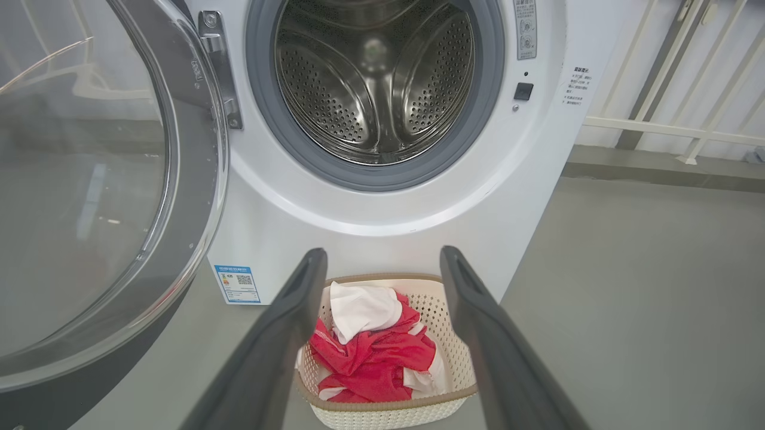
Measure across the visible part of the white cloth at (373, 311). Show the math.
Physical size ≈ 12.5 cm
Endpoints: (331, 313), (401, 310)
Size in the image = √((401 − 331)² + (313 − 310)²) = 70 px
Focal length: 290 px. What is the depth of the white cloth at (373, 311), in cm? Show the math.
Depth = focal length × physical size ÷ size in the image = 290 × 12.5 ÷ 70 = 51.8 cm
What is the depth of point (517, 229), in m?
0.50
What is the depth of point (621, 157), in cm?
143.1
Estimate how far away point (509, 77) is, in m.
0.40
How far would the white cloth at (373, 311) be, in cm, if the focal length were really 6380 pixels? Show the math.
Depth = focal length × physical size ÷ size in the image = 6380 × 12.5 ÷ 70 = 1139.3 cm
